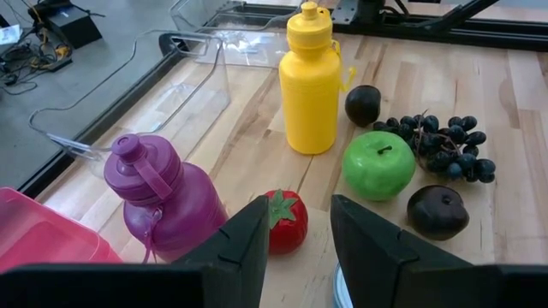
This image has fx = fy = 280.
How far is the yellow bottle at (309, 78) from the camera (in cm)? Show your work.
True size ~ 7.0 cm
Edges: (280, 81), (340, 75)
Size in pixels = sqrt((340 - 280)**2 + (81 - 75)**2) = 60 px
Distance = focal length * true size / size in pixels = 280 * 7.0 / 60 = 32.7 cm
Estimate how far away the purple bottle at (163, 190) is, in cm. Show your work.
True size ~ 6.5 cm
Edges: (124, 210), (203, 171)
Size in pixels = sqrt((203 - 124)**2 + (210 - 171)**2) = 88 px
Distance = focal length * true size / size in pixels = 280 * 6.5 / 88 = 20.7 cm
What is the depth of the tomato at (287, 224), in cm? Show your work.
True size ~ 6.2 cm
Edges: (286, 191), (289, 252)
Size in pixels = sqrt((289 - 286)**2 + (252 - 191)**2) = 61 px
Distance = focal length * true size / size in pixels = 280 * 6.2 / 61 = 28.5 cm
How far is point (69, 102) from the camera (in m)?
2.13
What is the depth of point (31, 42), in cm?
281.8
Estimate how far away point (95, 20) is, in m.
3.10
